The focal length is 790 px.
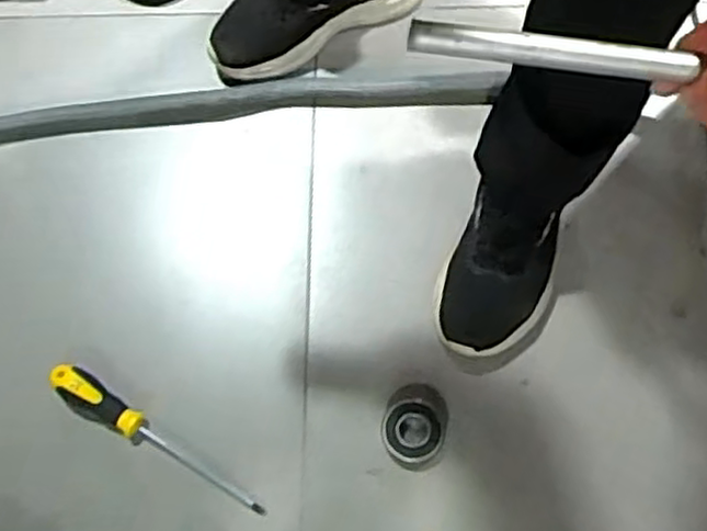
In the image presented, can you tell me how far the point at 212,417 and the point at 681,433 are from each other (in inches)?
17.92

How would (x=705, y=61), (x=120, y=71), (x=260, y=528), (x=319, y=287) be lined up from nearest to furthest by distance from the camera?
(x=705, y=61) < (x=260, y=528) < (x=319, y=287) < (x=120, y=71)

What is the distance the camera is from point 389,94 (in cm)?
90.5

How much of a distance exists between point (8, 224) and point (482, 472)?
561mm

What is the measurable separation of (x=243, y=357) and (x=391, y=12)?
421 mm

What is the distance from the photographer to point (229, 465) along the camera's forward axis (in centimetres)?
76.5

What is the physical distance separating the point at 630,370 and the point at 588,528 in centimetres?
16.2

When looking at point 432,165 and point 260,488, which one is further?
point 432,165

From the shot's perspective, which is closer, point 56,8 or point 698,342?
point 698,342

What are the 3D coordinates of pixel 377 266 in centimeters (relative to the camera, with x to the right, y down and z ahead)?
(2.5, 0.1, 82.8)

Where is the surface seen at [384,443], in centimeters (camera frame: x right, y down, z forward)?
(2.9, 17.0, 75.5)

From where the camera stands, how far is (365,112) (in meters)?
0.896

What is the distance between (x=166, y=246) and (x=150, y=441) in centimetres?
20.8

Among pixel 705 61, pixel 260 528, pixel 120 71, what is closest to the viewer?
pixel 705 61

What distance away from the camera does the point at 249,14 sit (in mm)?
861

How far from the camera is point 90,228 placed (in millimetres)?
855

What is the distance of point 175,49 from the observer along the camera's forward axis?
0.923m

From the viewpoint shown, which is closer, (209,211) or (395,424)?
(395,424)

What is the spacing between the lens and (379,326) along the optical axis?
80.3 cm

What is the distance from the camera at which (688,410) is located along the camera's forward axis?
76.8 centimetres

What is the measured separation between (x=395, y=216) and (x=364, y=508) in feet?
0.989

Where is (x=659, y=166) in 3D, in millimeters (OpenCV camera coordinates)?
(327, -106, 850)

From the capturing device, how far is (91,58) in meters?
0.931
